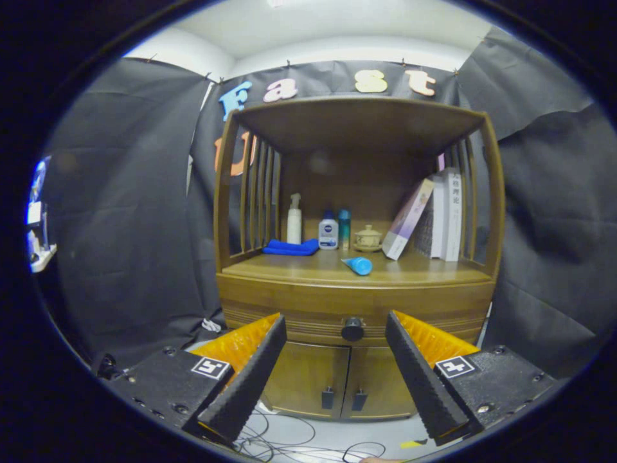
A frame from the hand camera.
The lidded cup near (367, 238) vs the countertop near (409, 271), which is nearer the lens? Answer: the countertop
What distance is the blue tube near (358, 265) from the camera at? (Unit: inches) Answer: about 14 inches
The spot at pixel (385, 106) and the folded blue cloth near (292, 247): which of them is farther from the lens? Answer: the folded blue cloth near (292, 247)
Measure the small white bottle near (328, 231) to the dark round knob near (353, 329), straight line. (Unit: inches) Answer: about 15 inches
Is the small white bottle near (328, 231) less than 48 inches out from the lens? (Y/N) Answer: Y
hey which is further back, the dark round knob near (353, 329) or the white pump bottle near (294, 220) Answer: the white pump bottle
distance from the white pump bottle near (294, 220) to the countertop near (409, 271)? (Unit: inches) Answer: about 15 inches
